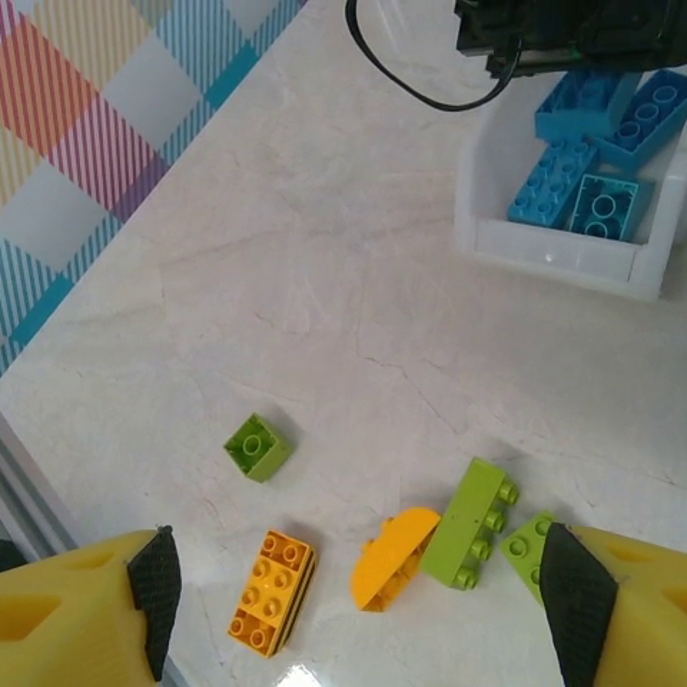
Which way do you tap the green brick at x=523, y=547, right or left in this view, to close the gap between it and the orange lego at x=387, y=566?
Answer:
Left
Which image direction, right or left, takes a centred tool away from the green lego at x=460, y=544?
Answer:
Left
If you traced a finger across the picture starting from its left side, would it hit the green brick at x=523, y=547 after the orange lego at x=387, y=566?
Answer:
Yes
